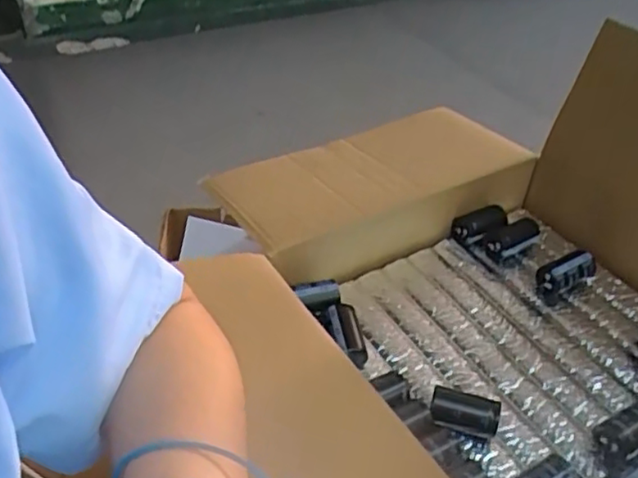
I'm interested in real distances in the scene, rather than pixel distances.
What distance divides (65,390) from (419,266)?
46.6 cm

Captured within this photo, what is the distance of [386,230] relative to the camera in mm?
622

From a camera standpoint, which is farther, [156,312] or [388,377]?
[388,377]

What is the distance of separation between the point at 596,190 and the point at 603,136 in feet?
0.213

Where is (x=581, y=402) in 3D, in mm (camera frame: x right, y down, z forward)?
(218, 136, 544)

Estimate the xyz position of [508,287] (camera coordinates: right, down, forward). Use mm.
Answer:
(187, 48, 646)

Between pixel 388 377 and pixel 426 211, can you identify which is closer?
pixel 388 377

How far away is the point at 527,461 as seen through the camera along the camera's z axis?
1.635 ft

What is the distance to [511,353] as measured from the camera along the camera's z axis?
0.584 m

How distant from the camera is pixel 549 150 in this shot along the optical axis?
67.8cm

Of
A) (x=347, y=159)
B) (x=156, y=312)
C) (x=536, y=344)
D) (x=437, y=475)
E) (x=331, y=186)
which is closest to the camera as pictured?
(x=156, y=312)

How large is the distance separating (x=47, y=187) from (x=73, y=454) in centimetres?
12.0

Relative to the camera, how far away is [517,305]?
62.8 centimetres

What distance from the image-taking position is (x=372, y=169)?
2.286ft

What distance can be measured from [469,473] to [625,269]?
347mm

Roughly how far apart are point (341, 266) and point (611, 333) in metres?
0.257

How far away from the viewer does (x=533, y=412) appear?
53.6cm

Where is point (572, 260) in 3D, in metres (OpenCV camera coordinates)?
(0.245, 0.021, 0.633)

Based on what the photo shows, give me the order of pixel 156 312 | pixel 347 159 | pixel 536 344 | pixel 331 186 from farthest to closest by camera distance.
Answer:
pixel 347 159 > pixel 331 186 > pixel 536 344 > pixel 156 312

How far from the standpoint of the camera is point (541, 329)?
60.5cm

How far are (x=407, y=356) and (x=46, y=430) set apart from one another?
364mm

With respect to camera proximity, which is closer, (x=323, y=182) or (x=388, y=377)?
(x=388, y=377)

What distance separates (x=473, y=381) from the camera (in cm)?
55.8
